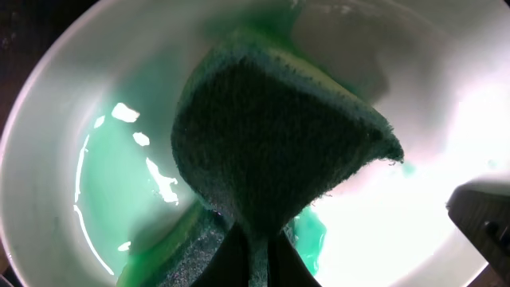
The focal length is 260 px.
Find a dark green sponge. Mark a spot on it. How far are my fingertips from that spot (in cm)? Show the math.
Where the fingertips would meet: at (254, 235), depth ≈ 9.5 cm
Dark green sponge: at (276, 134), depth ≈ 8.5 cm
Forward = object depth − fingertip depth = 8.5 − 9.5 = -1.0 cm
Right of the fingertips ≈ 0.8 cm
Down from the fingertips ≈ -3.7 cm
Distance = √(forward² + right² + down²) = √((-1.0)² + 0.8² + (-3.7)²) = 3.9 cm
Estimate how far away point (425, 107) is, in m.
0.10
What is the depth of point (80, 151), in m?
0.09
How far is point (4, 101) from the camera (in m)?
0.08
